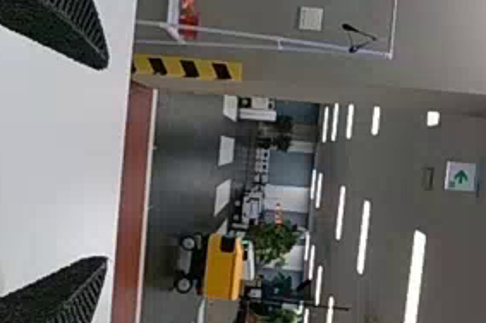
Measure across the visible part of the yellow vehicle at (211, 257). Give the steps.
Physical span ≈ 72.9 cm
Endpoints: (206, 298), (214, 235)
Span in pixels = √((214 - 206)² + (298 - 235)²) = 64 px
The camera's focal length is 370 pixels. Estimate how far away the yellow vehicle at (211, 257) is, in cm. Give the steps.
Distance = focal length · physical span / span in pixels = 370 · 72.9 / 64 = 421.5 cm
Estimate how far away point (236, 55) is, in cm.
211.2
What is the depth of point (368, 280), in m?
6.077
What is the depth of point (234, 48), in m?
2.096
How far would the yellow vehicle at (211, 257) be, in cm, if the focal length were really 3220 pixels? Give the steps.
Distance = focal length · physical span / span in pixels = 3220 · 72.9 / 64 = 3667.8 cm
